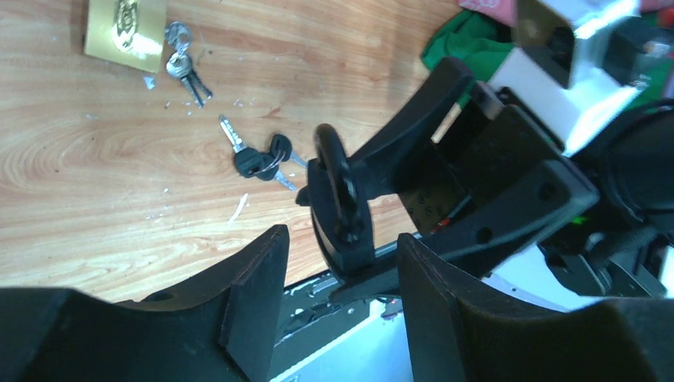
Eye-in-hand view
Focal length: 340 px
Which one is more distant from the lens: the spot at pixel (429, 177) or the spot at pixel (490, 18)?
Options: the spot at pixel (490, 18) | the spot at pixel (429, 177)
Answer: the spot at pixel (490, 18)
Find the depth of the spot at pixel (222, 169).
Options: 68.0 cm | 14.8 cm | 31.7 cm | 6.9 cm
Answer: 31.7 cm
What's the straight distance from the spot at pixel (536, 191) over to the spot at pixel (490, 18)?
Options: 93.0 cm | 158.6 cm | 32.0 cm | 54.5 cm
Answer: 54.5 cm
